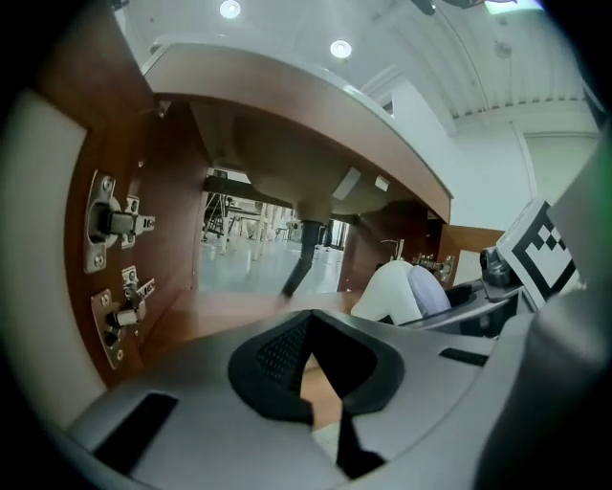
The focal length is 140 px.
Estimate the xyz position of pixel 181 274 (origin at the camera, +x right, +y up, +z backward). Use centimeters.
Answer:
(-29.4, -7.4, -27.1)

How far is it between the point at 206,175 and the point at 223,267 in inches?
30.74

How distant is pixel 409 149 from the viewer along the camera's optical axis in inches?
6.70

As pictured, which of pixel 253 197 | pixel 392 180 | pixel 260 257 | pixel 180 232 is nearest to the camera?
pixel 392 180

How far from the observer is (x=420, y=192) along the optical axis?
0.193 m

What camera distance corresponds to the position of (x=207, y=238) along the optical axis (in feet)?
5.561

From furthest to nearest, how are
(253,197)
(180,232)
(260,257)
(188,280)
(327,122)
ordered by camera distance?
1. (260,257)
2. (253,197)
3. (188,280)
4. (180,232)
5. (327,122)

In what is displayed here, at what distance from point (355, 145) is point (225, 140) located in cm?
27.1

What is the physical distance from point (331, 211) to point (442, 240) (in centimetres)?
30.0

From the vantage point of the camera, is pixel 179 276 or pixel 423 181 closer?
pixel 423 181

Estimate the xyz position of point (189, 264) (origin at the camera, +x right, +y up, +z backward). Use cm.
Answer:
(-31.5, -5.9, -32.4)

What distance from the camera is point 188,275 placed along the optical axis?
31.9cm

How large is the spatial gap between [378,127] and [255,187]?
255 mm

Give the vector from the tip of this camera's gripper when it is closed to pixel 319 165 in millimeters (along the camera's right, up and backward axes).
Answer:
(11, 174, -98)

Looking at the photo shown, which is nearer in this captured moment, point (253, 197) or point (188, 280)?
point (188, 280)

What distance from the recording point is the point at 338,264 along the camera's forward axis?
1.890 m

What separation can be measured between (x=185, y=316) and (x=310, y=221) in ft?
1.008

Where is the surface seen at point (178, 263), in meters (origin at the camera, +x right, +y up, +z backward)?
(-0.281, -0.046, -0.253)

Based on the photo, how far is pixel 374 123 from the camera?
13.7 centimetres

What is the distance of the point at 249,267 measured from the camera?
1095mm

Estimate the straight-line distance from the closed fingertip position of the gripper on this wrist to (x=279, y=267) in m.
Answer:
1.225

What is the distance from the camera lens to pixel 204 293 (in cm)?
28.7

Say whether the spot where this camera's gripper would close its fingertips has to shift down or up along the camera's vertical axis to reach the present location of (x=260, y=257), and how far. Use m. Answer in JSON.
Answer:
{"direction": "down", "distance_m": 0.108}

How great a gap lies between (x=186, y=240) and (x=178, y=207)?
4.04 inches

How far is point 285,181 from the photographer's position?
24.4cm

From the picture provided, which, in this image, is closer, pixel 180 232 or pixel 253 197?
pixel 180 232

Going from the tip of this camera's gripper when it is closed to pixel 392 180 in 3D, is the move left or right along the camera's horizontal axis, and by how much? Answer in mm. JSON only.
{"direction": "right", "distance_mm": 106}
